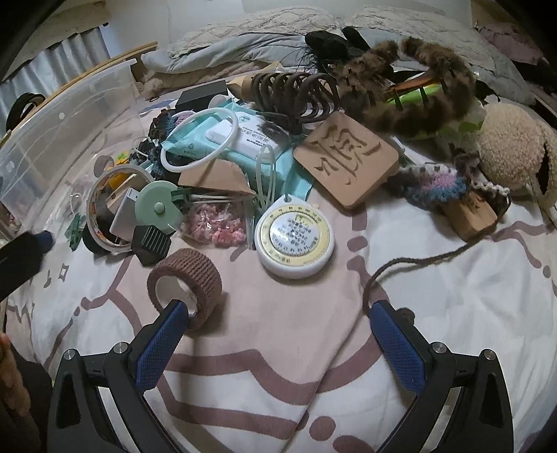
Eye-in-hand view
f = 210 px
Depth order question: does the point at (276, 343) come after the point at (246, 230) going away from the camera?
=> No.
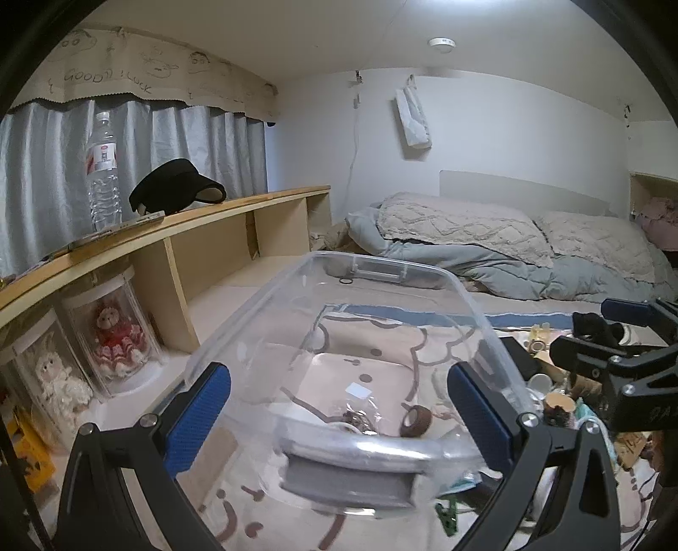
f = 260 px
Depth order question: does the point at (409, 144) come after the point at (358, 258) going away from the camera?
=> Yes.
